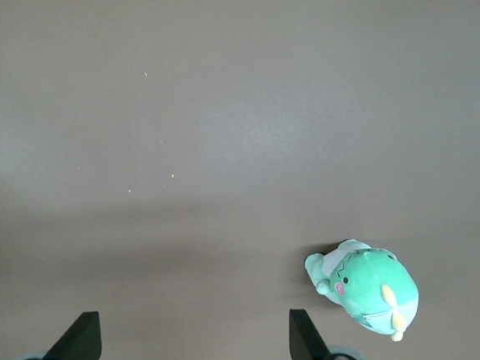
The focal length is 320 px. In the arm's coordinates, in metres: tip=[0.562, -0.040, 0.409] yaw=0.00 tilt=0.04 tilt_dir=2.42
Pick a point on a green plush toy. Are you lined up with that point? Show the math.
Green plush toy: at (362, 277)
Where the gripper would land: (214, 211)
Offset right in the picture ~ 0.195 m
Offset up in the picture ~ -0.066 m
Picture right, in the arm's axes = (cos(yaw), sin(yaw)) = (cos(0.00), sin(0.00)) = (1.000, 0.000)
Picture up, in the arm's axes = (-sin(yaw), cos(yaw)) = (0.000, 1.000)
Move = offset right * picture right + offset up * picture up = 0.195 * (1.000, 0.000) + (-0.066) * (0.000, 1.000) = (0.195, -0.066) m
Goal = tip + move = (0.562, -0.040) + (0.195, -0.066) = (0.757, -0.106) m
Distance to move = sqrt(0.195**2 + (-0.066)**2) = 0.206 m
Lined up (within 0.02 m)? 0.206 >= 0.02, so no
